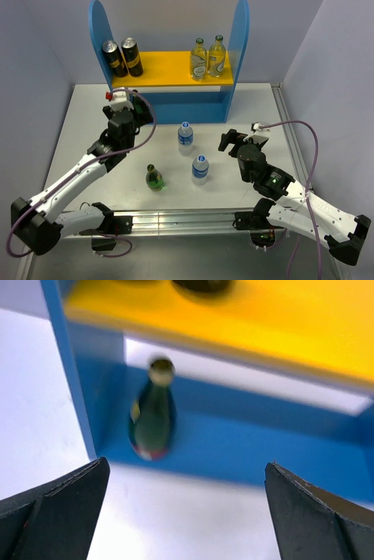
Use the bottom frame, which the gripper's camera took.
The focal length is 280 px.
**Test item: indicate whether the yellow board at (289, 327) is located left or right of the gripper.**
right

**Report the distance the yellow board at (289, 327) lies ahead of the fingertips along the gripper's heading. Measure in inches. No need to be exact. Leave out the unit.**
6

